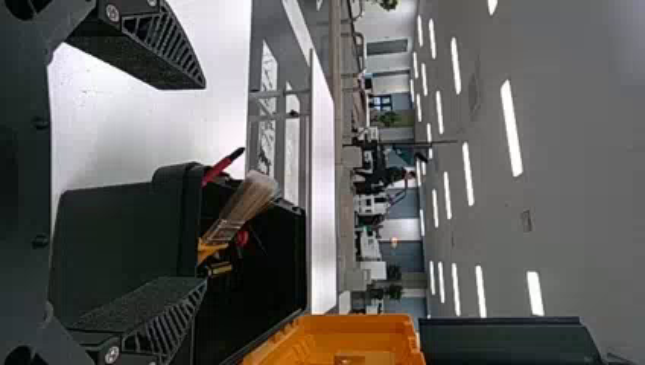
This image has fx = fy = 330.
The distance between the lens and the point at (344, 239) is 7.02 m.
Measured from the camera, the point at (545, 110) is 3.46 m away.
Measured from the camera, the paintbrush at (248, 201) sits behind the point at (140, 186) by 0.07 m.
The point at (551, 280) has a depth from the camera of 3.42 m.
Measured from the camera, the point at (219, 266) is 0.54 m away.
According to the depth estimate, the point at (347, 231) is 7.25 m from the camera.
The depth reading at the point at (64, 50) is 0.31 m.
